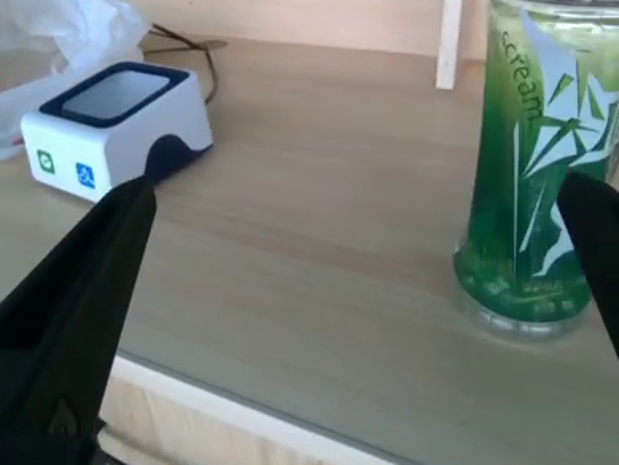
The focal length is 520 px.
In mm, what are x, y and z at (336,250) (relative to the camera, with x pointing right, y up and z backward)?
(17, -11, -328)

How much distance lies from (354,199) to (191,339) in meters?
0.157

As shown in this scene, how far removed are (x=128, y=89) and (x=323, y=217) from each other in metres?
0.190

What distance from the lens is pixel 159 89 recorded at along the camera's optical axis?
402 mm

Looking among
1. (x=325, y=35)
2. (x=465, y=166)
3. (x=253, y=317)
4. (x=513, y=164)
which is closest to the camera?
(x=513, y=164)

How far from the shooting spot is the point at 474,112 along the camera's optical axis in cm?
47.9

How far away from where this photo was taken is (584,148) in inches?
7.63

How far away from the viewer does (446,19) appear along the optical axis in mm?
493

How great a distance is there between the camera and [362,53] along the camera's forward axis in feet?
2.094

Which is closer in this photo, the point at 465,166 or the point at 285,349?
the point at 285,349

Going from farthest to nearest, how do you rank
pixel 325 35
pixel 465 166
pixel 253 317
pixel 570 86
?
pixel 325 35 → pixel 465 166 → pixel 253 317 → pixel 570 86

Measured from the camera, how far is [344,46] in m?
0.660

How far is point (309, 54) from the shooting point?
646 millimetres

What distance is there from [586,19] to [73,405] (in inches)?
7.12

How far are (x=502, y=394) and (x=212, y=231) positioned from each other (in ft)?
0.676

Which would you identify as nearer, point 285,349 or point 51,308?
point 51,308

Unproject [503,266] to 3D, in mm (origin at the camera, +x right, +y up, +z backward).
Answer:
(89, -16, -237)

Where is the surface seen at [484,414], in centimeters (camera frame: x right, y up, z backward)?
(7.7, -8.0, -23.0)

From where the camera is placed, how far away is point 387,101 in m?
0.515

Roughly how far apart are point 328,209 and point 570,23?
218mm

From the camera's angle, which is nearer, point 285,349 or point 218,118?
point 285,349

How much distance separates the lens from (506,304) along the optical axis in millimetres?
244

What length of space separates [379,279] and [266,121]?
0.243 metres
